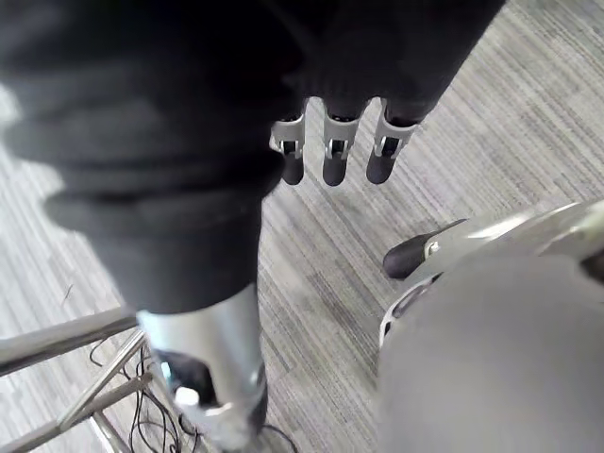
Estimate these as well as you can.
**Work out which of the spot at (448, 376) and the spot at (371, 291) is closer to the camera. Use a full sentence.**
In the comparison between the spot at (448, 376) and the spot at (371, 291), the closer to the camera is the spot at (448, 376).

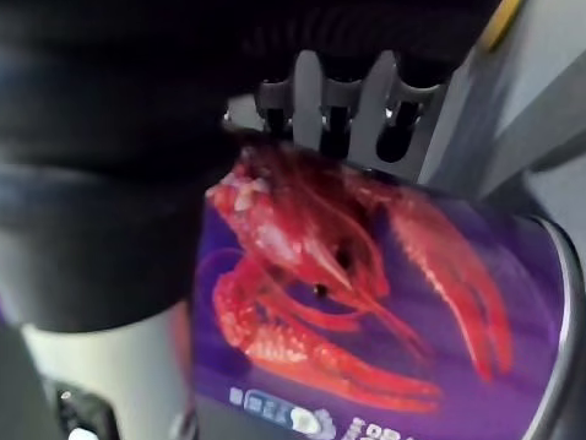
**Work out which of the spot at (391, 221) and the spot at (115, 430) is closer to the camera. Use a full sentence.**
In the comparison between the spot at (391, 221) and the spot at (115, 430), the closer to the camera is the spot at (115, 430).

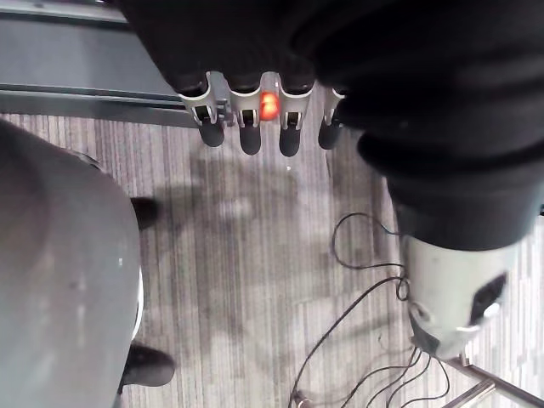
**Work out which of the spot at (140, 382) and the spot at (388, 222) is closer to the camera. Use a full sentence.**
In the comparison between the spot at (140, 382) and the spot at (388, 222), the closer to the camera is the spot at (140, 382).

